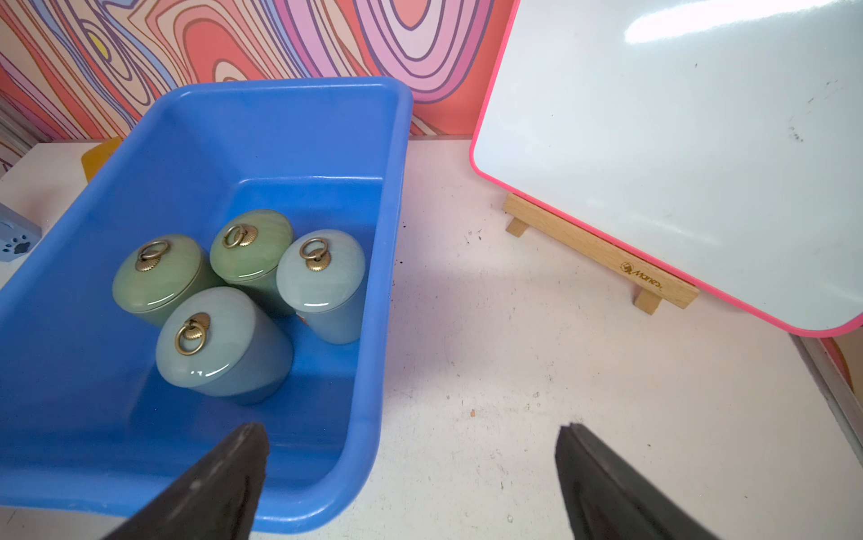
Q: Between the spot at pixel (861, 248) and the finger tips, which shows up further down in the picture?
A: The finger tips
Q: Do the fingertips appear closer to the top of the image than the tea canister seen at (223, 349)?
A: No
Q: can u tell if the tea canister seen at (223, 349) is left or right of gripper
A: Left
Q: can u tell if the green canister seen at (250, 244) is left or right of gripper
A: Left
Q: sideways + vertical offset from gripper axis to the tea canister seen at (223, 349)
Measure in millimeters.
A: Left: 155 mm, then down: 71 mm
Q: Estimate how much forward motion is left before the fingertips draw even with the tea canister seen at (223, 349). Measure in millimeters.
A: 122 mm
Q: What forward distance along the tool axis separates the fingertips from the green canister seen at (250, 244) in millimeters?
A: 199 mm
